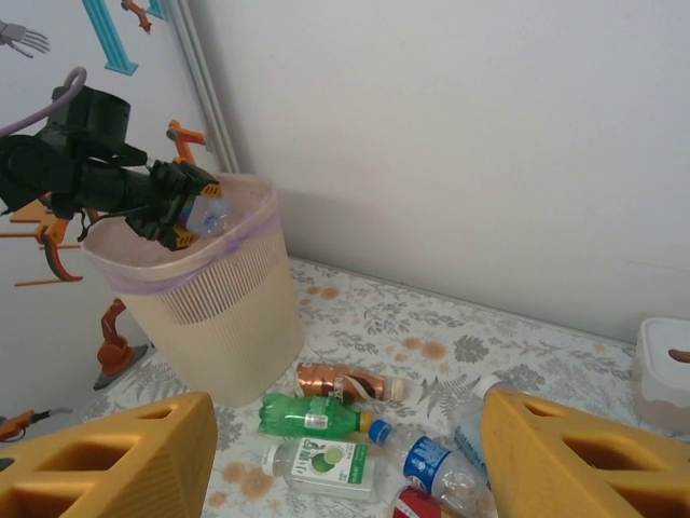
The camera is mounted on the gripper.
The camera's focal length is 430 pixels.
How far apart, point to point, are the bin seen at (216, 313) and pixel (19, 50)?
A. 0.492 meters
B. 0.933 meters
A

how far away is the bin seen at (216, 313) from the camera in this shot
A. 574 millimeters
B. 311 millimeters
A

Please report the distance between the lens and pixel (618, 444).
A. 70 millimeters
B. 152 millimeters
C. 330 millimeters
A

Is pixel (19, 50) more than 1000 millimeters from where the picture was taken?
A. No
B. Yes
A

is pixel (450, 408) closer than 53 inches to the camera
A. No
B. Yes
B

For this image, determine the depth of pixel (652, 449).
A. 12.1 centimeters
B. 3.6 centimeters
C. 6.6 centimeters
C

